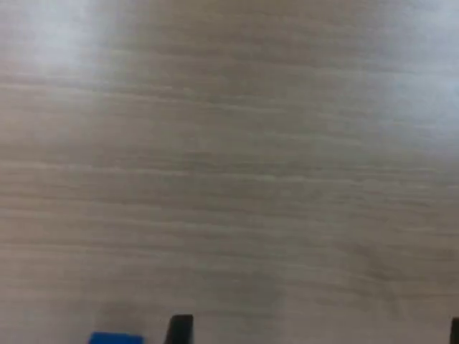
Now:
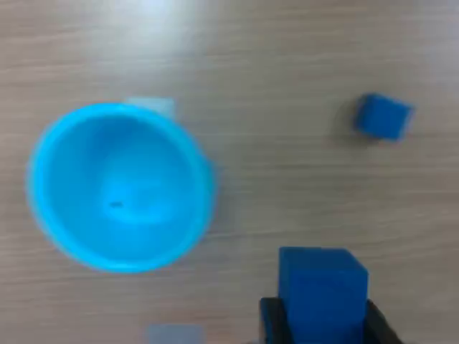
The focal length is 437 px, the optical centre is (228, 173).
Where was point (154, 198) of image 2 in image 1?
out of view
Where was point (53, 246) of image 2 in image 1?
out of view
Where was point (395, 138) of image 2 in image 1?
out of view
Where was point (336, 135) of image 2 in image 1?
out of view
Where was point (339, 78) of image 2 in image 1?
out of view
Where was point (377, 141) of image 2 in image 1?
out of view
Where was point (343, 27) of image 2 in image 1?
out of view
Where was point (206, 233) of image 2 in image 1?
out of view
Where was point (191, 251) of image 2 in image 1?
out of view
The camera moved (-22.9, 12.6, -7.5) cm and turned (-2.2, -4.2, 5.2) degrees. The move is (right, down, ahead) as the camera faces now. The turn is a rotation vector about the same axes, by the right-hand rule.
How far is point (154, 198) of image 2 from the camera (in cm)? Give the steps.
Same point in image 1: out of view, so can't triangulate
Estimated depth ~ 32.1 cm
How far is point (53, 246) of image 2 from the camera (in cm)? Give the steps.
Same point in image 1: out of view, so can't triangulate
Estimated depth ~ 33.2 cm
